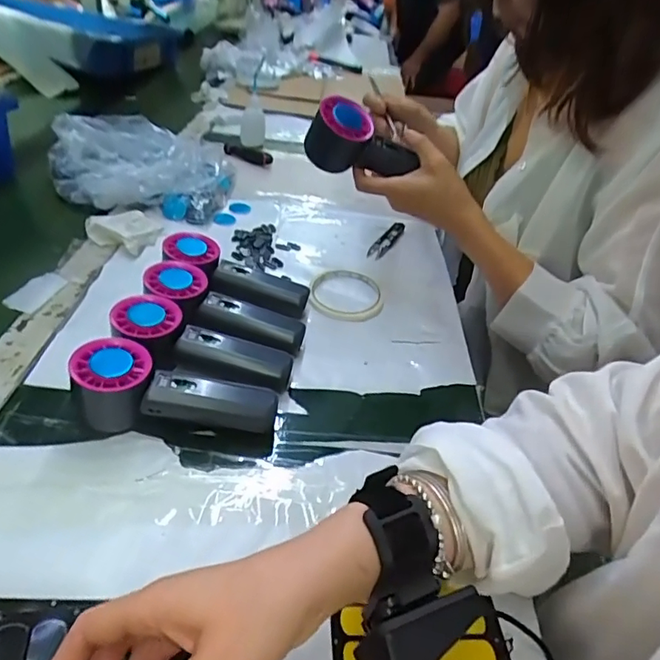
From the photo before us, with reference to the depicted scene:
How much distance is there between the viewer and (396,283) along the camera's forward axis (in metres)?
0.618

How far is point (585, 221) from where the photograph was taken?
50.5 cm

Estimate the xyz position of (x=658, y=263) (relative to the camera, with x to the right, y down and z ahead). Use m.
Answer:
(0.278, -0.056, 0.442)

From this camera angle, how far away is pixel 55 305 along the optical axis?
0.512 meters

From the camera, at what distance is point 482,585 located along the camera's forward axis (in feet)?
0.980

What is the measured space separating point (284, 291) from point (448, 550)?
0.337 meters

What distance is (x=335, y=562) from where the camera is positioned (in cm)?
25.7

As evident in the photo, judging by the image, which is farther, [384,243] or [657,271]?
[384,243]

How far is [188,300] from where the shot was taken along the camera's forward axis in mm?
472

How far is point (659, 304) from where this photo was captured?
0.458 meters

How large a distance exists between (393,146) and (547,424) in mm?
328

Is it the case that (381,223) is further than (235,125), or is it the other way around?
(235,125)

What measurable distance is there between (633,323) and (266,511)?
355mm

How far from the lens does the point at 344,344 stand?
0.524 metres

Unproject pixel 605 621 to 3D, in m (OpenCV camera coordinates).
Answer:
(0.155, 0.164, 0.293)

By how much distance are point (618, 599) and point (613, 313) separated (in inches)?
10.33

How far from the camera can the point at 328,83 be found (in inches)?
53.59

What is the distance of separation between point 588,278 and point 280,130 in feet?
2.411

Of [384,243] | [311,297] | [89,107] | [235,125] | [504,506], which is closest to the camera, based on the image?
[504,506]

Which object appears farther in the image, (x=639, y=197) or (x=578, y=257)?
(x=578, y=257)

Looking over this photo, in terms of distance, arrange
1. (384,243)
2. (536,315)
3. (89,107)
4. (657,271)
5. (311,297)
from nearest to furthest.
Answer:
1. (657,271)
2. (536,315)
3. (311,297)
4. (384,243)
5. (89,107)

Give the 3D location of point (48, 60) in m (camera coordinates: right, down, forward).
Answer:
(-0.555, -0.532, 1.029)

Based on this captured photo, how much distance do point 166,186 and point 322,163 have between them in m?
0.267
